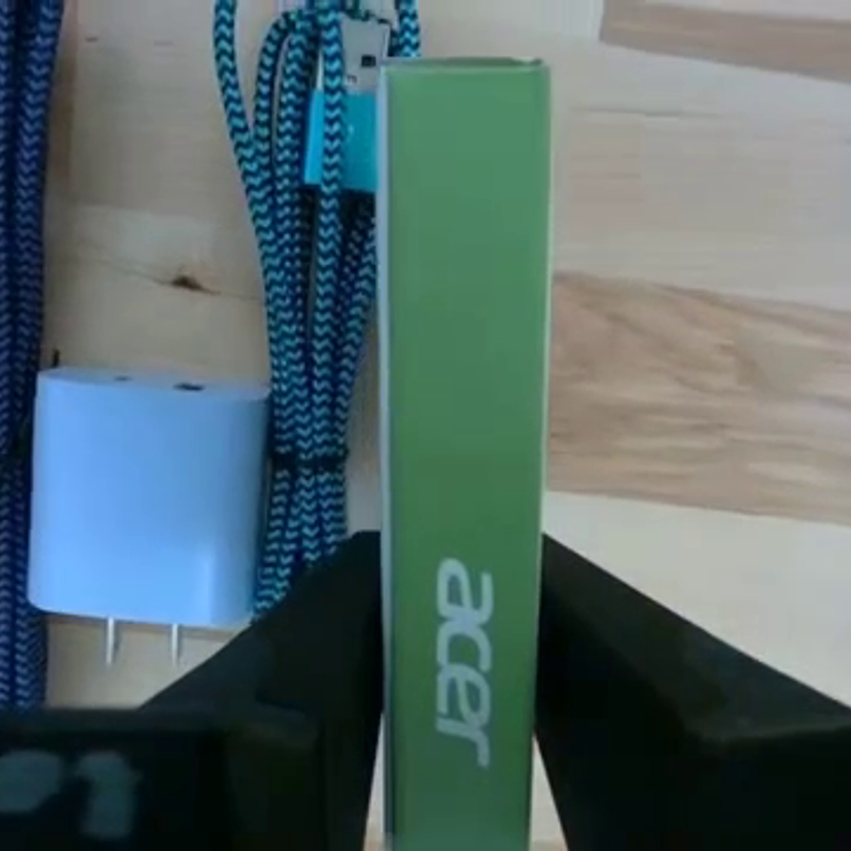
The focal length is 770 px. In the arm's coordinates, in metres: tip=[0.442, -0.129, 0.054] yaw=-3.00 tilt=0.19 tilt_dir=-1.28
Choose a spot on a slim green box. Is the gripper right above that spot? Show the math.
Slim green box: pixel (464, 403)
Where the gripper would land: (456, 564)
Gap right in the picture: about -0.002 m
Gap up in the picture: about 0.028 m
Picture right, in the arm's axes = (cos(yaw), sin(yaw)) = (cos(-3.00), sin(-3.00)) = (-0.990, -0.141)
Picture up, in the arm's axes = (-sin(yaw), cos(yaw)) = (0.141, -0.990)
Move = gap right * picture right + gap up * picture up = -0.002 * (-0.990, -0.141) + 0.028 * (0.141, -0.990) = (0.006, -0.027) m
New position = tip + move = (0.442, -0.129) + (0.006, -0.027) = (0.448, -0.156) m
Length of the move = sqrt(0.006^2 + (-0.027)^2) = 0.028 m
Lined up (within 0.02 m)? 0.028 >= 0.02, so no
